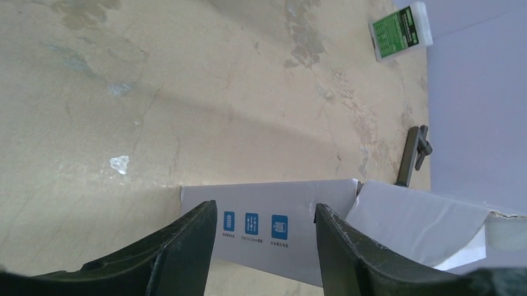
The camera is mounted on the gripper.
distance gripper fingertips→the box at (439,229)?
[A] 2 inches
[B] 3 inches
Answer: B
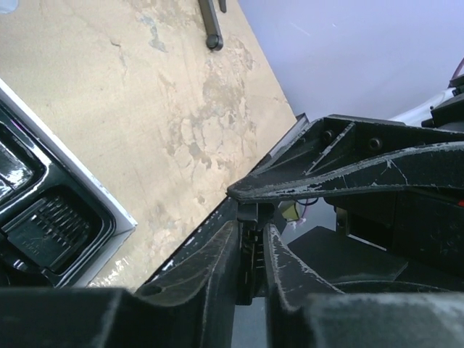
distance gripper fingertips→the glossy black tray at (35,224)?
[A] 7 inches
[B] 2 inches
[C] 5 inches
[D] 3 inches
Answer: A
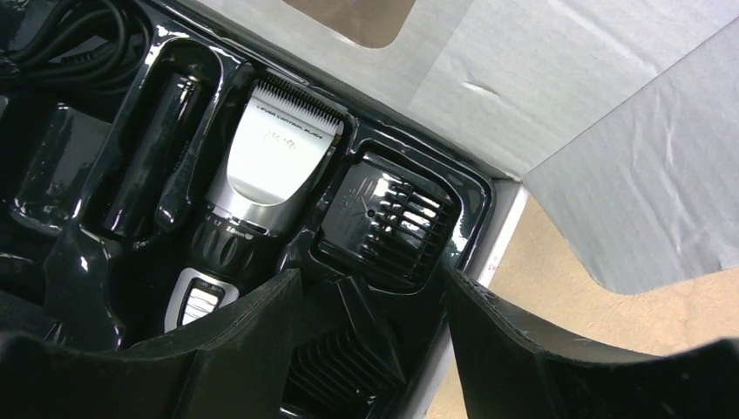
distance gripper fingertips→the black-and-silver clipper at (286,131)?
[A] 4 inches
[B] 6 inches
[C] 10 inches
[D] 3 inches
Answer: D
